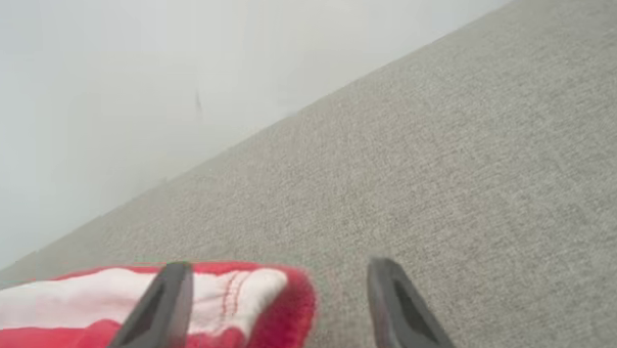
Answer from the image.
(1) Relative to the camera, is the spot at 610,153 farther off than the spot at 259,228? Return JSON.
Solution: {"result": false}
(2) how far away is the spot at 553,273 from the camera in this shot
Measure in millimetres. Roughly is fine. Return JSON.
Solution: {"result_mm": 138}
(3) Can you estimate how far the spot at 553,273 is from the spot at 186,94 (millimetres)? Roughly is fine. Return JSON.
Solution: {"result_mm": 421}
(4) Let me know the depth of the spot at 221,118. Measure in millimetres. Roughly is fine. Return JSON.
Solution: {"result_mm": 512}
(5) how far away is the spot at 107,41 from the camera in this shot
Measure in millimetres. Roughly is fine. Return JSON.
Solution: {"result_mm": 479}
